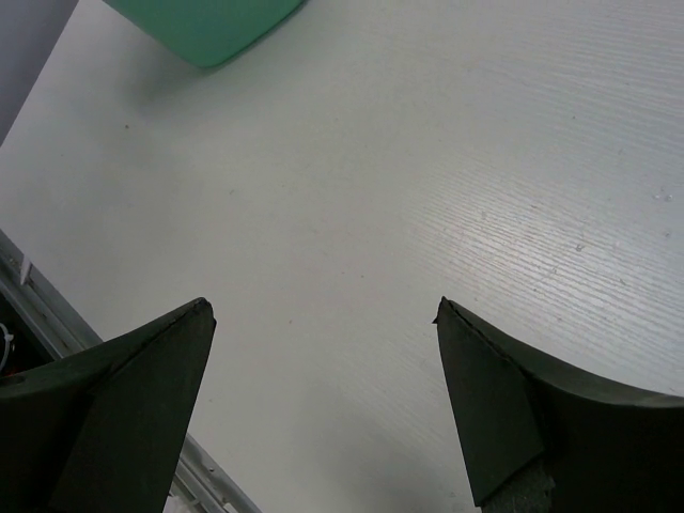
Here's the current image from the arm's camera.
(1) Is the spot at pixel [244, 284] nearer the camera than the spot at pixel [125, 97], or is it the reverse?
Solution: the spot at pixel [244, 284]
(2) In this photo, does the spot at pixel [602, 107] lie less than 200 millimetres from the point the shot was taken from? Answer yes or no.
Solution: no
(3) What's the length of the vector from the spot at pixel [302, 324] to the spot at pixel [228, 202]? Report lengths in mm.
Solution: around 146 millimetres
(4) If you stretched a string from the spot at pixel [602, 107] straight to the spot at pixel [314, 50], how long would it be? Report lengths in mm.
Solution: around 252 millimetres
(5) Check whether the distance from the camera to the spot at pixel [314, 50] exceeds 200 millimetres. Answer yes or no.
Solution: yes
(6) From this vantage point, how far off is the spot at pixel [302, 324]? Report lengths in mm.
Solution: around 340 millimetres
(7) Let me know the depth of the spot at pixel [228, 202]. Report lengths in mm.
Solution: around 401 millimetres
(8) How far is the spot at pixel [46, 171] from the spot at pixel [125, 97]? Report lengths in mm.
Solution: around 156 millimetres
